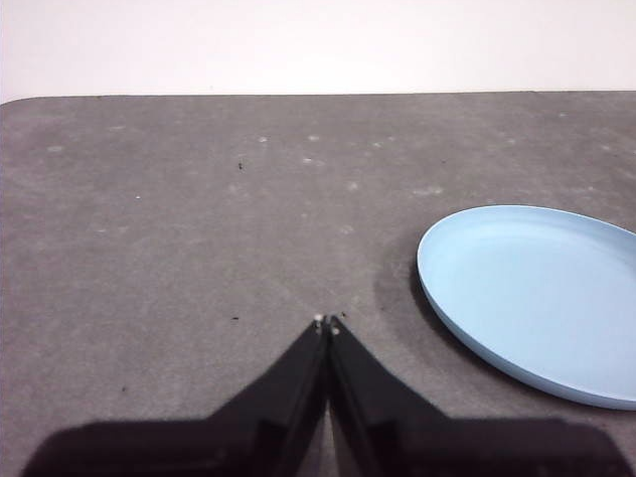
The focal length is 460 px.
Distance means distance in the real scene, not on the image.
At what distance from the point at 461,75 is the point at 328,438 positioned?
70.3 centimetres

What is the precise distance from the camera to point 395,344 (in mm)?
288

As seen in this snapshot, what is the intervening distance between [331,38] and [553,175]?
0.40 m

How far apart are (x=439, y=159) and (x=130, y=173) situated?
0.35m

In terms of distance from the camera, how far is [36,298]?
315 mm

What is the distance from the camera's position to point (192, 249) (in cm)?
36.9

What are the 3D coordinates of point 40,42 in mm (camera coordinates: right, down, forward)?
(-394, -278, 658)

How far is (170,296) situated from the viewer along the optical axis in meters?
0.32

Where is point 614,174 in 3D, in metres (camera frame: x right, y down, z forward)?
(0.340, -0.073, 0.521)

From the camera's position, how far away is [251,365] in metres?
0.27

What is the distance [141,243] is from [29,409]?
0.514ft

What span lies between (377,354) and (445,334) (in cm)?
5.0

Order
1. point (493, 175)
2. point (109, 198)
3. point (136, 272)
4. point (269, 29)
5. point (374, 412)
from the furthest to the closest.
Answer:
point (269, 29) > point (493, 175) > point (109, 198) > point (136, 272) > point (374, 412)

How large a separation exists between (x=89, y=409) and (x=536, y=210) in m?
0.36

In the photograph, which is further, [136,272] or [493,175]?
[493,175]

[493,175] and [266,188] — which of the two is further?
[493,175]

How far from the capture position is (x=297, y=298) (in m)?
0.32

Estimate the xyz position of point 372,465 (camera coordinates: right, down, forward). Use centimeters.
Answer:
(0.8, 3.5, 7.0)

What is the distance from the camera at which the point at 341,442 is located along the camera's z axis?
0.329 ft

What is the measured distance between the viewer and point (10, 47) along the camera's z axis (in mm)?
654

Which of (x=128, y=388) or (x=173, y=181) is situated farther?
(x=173, y=181)

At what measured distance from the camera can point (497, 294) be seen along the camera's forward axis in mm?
328

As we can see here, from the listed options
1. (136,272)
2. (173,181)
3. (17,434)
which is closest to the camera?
(17,434)
